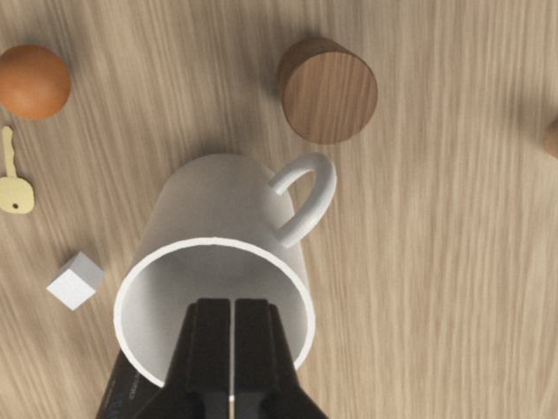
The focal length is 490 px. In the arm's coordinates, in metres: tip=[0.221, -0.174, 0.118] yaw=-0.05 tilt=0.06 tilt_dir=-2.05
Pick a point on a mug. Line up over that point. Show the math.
Mug: at (226, 217)
Spot straight below the gripper: (242, 121)
Gap right in the image ≈ -0.006 m
Gap up in the image ≈ -0.021 m
Image right, in the arm's axes = (cos(yaw), sin(yaw)) = (cos(-0.05), sin(-0.05)) = (0.999, -0.050)
Image up, in the arm's axes = (-sin(yaw), cos(yaw)) = (0.050, 0.999)
Move = gap right · image right + gap up · image up = -0.006 · (0.999, -0.050) + (-0.021) · (0.050, 0.999) = (-0.007, -0.021) m
Target = tip + move = (0.221, -0.174) + (-0.007, -0.021) = (0.214, -0.195) m
Length of the move = √((-0.007)² + (-0.021)²) = 0.022 m
Already lined up (within 0.02 m)? 0.022 ≥ 0.02, so no
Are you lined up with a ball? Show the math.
Ball: at (31, 81)
Spot straight below the gripper: (242, 121)
Gap right in the image ≈ -0.108 m
Gap up in the image ≈ 0.028 m
Image right, in the arm's axes = (cos(yaw), sin(yaw)) = (cos(-0.05), sin(-0.05)) = (0.999, -0.050)
Image up, in the arm's axes = (-sin(yaw), cos(yaw)) = (0.050, 0.999)
Move = gap right · image right + gap up · image up = -0.108 · (0.999, -0.050) + 0.028 · (0.050, 0.999) = (-0.106, 0.033) m
Target = tip + move = (0.221, -0.174) + (-0.106, 0.033) = (0.115, -0.141) m
Length of the move = √((-0.106)² + 0.033²) = 0.111 m
Lined up (within 0.02 m)? 0.111 ≥ 0.02, so no
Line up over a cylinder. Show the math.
Cylinder: at (325, 91)
Spot straight below the gripper: (242, 121)
Gap right in the image ≈ 0.038 m
Gap up in the image ≈ 0.030 m
Image right, in the arm's axes = (cos(yaw), sin(yaw)) = (cos(-0.05), sin(-0.05)) = (0.999, -0.050)
Image up, in the arm's axes = (-sin(yaw), cos(yaw)) = (0.050, 0.999)
Move = gap right · image right + gap up · image up = 0.038 · (0.999, -0.050) + 0.030 · (0.050, 0.999) = (0.039, 0.028) m
Target = tip + move = (0.221, -0.174) + (0.039, 0.028) = (0.260, -0.146) m
Length of the move = √(0.039² + 0.028²) = 0.048 m
Already lined up (within 0.02 m)? 0.048 ≥ 0.02, so no
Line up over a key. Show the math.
Key: at (12, 183)
Spot straight below the gripper: (242, 121)
Gap right in the image ≈ -0.145 m
Gap up in the image ≈ -0.042 m
Image right, in the arm's axes = (cos(yaw), sin(yaw)) = (cos(-0.05), sin(-0.05)) = (0.999, -0.050)
Image up, in the arm's axes = (-sin(yaw), cos(yaw)) = (0.050, 0.999)
Move = gap right · image right + gap up · image up = -0.145 · (0.999, -0.050) + (-0.042) · (0.050, 0.999) = (-0.147, -0.035) m
Target = tip + move = (0.221, -0.174) + (-0.147, -0.035) = (0.074, -0.209) m
Length of the move = √((-0.147)² + (-0.035)²) = 0.151 m
Already lined up (within 0.02 m)? 0.151 ≥ 0.02, so no
